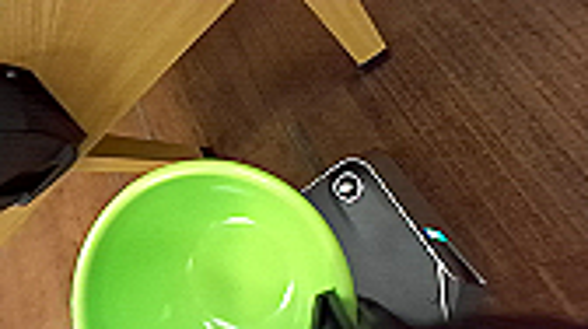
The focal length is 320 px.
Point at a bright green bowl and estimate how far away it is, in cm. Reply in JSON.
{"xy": [211, 253], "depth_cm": 16.3}
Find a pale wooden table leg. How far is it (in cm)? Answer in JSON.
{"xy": [341, 15], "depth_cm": 62.5}
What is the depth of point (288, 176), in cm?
100.4
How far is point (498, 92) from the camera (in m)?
0.724
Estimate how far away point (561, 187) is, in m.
0.661
